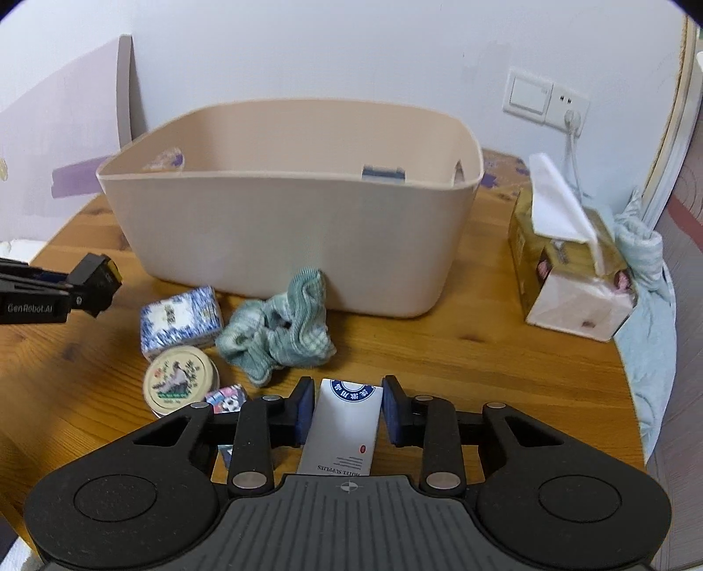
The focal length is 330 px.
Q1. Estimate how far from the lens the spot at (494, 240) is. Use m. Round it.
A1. 0.33

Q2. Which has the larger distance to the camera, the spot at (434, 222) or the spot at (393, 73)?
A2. spot at (393, 73)

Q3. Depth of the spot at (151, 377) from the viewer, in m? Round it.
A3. 0.19

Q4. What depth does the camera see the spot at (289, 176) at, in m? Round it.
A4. 0.16

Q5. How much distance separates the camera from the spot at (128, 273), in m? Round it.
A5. 0.28

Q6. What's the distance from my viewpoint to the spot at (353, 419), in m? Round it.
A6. 0.12

